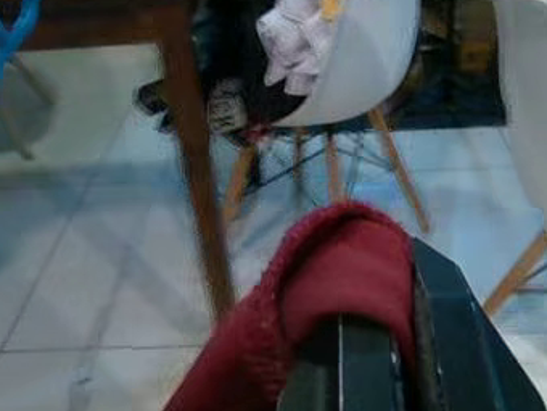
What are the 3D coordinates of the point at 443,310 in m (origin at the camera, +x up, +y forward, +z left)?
(-0.013, 0.077, -0.020)

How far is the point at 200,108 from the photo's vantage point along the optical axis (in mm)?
919

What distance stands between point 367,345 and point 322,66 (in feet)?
3.053

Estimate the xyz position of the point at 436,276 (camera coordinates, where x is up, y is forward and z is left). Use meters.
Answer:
(-0.009, 0.084, -0.021)

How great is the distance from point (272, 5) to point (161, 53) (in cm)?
22.9

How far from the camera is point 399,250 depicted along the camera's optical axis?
88 mm

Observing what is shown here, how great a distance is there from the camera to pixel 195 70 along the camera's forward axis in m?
0.887

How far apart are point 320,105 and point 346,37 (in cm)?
11.5

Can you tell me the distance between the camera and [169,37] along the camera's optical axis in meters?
0.850

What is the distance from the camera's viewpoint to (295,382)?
0.073m

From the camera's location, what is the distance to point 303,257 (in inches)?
3.39

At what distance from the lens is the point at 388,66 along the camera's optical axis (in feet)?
3.516

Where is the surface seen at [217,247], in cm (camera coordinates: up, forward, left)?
(-6.5, 104.2, 8.4)

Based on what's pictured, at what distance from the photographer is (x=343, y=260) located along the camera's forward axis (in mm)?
84

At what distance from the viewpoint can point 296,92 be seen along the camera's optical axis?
100.1 centimetres
